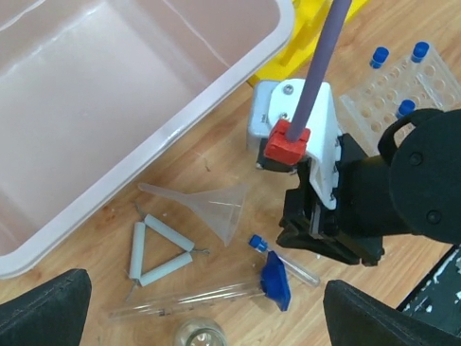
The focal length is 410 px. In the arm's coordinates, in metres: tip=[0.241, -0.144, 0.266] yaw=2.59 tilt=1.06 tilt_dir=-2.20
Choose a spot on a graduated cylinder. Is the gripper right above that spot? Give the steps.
Graduated cylinder: pixel (197, 301)
Going straight down, the gripper lands at: (170, 296)
Gap right in the image ≈ 0.026 m
Gap up in the image ≈ -0.004 m
Image right, in the arm's axes = (cos(yaw), sin(yaw)) = (cos(2.59), sin(2.59)) = (-0.852, 0.524)
Image up, in the arm's axes = (-sin(yaw), cos(yaw)) = (-0.524, -0.852)
Move = gap right × image right + gap up × image up = 0.026 × (-0.852, 0.524) + (-0.004) × (-0.524, -0.852) = (-0.020, 0.017) m
New position = tip + move = (0.241, -0.144) + (-0.020, 0.017) = (0.221, -0.127) m
Length of the move = √((-0.020)² + 0.017²) = 0.026 m
Lined up (within 0.02 m)? 0.026 ≥ 0.02, so no
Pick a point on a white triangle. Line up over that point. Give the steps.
White triangle: pixel (155, 251)
Going straight down, the gripper lands at: (170, 296)
Gap right in the image ≈ -0.016 m
Gap up in the image ≈ 0.043 m
Image right, in the arm's axes = (cos(yaw), sin(yaw)) = (cos(2.59), sin(2.59)) = (-0.852, 0.524)
Image up, in the arm's axes = (-sin(yaw), cos(yaw)) = (-0.524, -0.852)
Move = gap right × image right + gap up × image up = -0.016 × (-0.852, 0.524) + 0.043 × (-0.524, -0.852) = (-0.009, -0.045) m
New position = tip + move = (0.241, -0.144) + (-0.009, -0.045) = (0.232, -0.189) m
Length of the move = √((-0.009)² + (-0.045)²) = 0.046 m
Lined up before the move (within 0.02 m)? 0.046 ≥ 0.02, so no
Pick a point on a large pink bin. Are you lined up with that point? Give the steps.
Large pink bin: pixel (35, 104)
Going straight down, the gripper lands at: (170, 296)
Gap right in the image ≈ -0.139 m
Gap up in the image ≈ 0.182 m
Image right, in the arm's axes = (cos(yaw), sin(yaw)) = (cos(2.59), sin(2.59)) = (-0.852, 0.524)
Image up, in the arm's axes = (-sin(yaw), cos(yaw)) = (-0.524, -0.852)
Move = gap right × image right + gap up × image up = -0.139 × (-0.852, 0.524) + 0.182 × (-0.524, -0.852) = (0.023, -0.228) m
New position = tip + move = (0.241, -0.144) + (0.023, -0.228) = (0.264, -0.372) m
Length of the move = √(0.023² + (-0.228)²) = 0.229 m
Lined up (within 0.02 m)? 0.229 ≥ 0.02, so no
